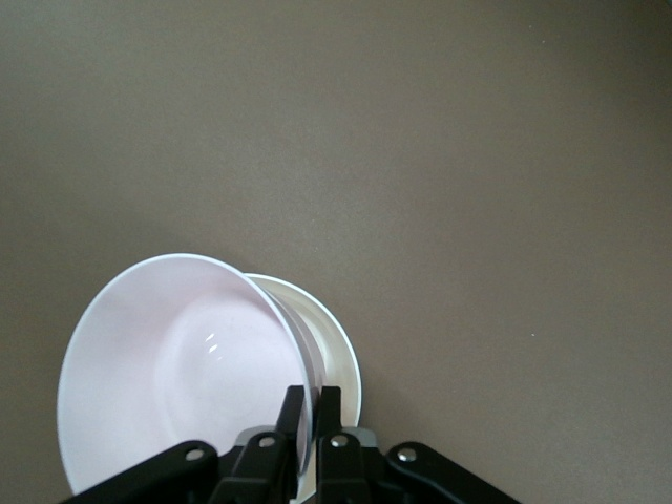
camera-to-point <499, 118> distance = 27 cm
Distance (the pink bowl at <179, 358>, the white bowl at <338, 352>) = 9 cm
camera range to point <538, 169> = 27 cm
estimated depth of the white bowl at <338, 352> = 24 cm
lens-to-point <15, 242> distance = 25 cm
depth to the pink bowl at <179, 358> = 20 cm
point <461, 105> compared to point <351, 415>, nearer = point <351, 415>
